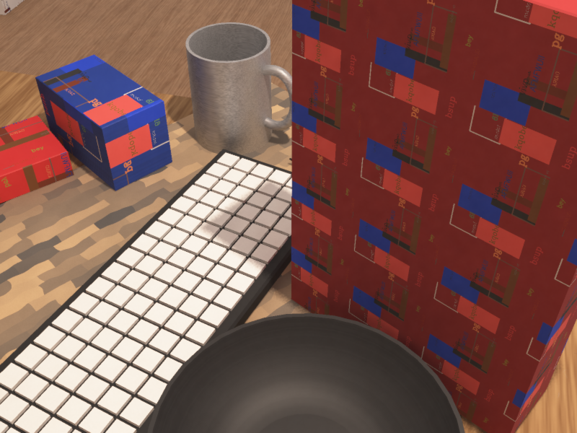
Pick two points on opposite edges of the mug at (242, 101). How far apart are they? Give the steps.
True size: about 13.1 cm
Edges: (234, 23), (248, 152)
Apparent size = sqrt((248 - 234)^2 + (152 - 23)^2) = 130 px
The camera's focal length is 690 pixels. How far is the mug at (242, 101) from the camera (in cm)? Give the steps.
Distance from the camera = focal length * true size / apparent size = 690 * 13.1 / 130 = 69.5 cm
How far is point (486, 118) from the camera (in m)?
0.338
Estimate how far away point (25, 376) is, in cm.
48.3
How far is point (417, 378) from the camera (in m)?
0.459
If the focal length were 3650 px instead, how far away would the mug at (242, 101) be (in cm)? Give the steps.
Distance from the camera = focal length * true size / apparent size = 3650 * 13.1 / 130 = 367.8 cm
